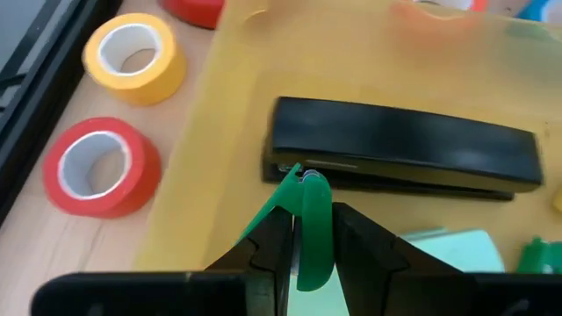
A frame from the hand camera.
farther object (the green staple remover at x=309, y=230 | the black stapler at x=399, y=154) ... the black stapler
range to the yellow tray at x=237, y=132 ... 7.1 inches
